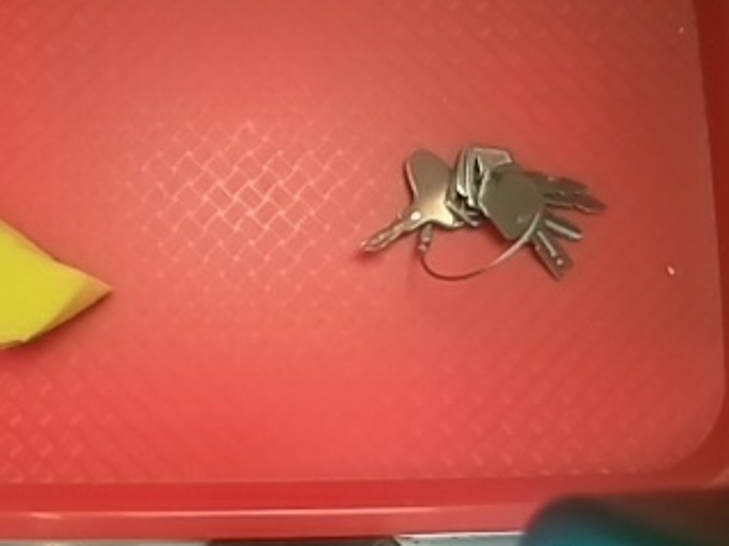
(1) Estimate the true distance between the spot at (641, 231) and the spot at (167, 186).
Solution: Roughly 0.185 m in a straight line.
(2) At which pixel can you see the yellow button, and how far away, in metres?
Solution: This image doesn't seem to have a yellow button in it.
